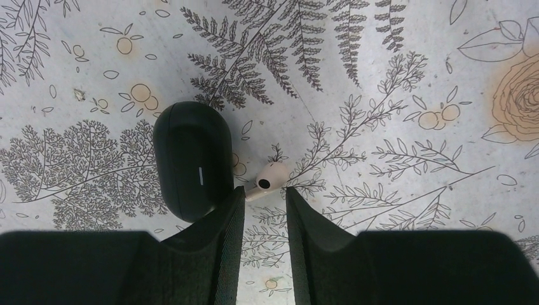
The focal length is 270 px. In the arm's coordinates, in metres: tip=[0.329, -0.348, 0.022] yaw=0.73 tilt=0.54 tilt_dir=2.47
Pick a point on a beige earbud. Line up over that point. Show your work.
Beige earbud: at (272, 177)
Spot straight below the gripper: (267, 185)
Offset right in the image ≈ 0.002 m
Offset up in the image ≈ 0.005 m
Image right, in the arm's axes = (cos(yaw), sin(yaw)) = (cos(0.73), sin(0.73)) = (0.745, 0.667)
Image up, in the arm's axes = (-sin(yaw), cos(yaw)) = (-0.667, 0.745)
Move = offset right × image right + offset up × image up = 0.002 × (0.745, 0.667) + 0.005 × (-0.667, 0.745) = (-0.002, 0.005) m
Target = tip + move = (0.329, -0.348) + (-0.002, 0.005) = (0.327, -0.343) m
Distance to move = √((-0.002)² + 0.005²) = 0.005 m
Lined up already (within 0.02 m)? 0.005 < 0.02, so yes
